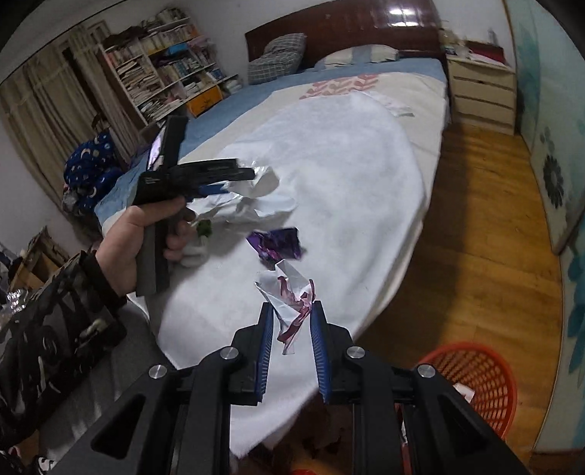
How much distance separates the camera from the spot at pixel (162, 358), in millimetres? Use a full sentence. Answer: The distance between the lens and the spot at pixel (162, 358) is 224 millimetres.
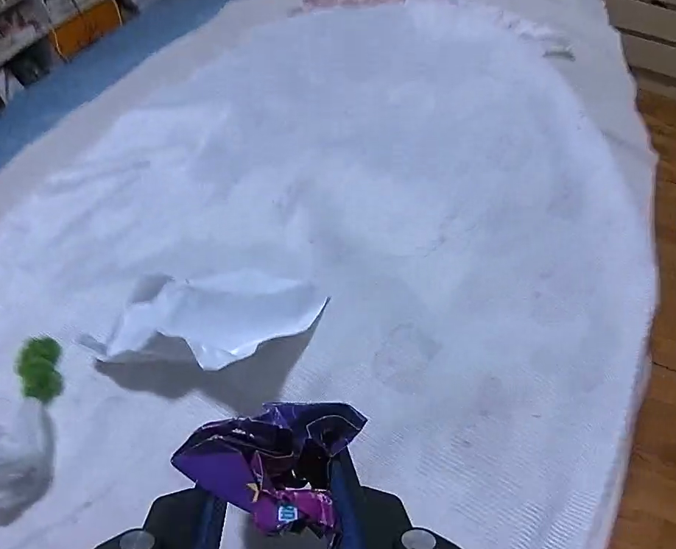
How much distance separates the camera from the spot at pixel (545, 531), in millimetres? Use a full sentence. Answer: The distance between the lens and the spot at pixel (545, 531) is 135 millimetres.
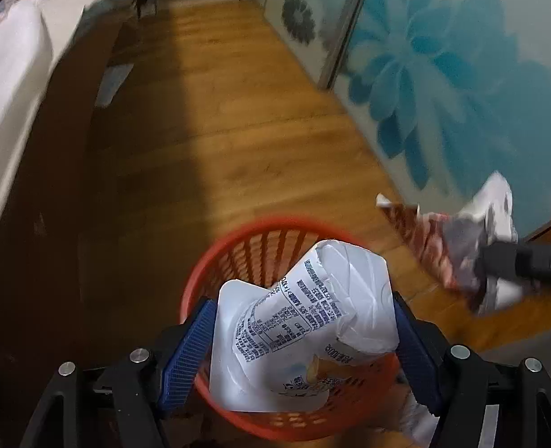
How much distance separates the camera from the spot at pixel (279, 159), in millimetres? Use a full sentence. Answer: The distance between the lens and the spot at pixel (279, 159) is 711 millimetres.
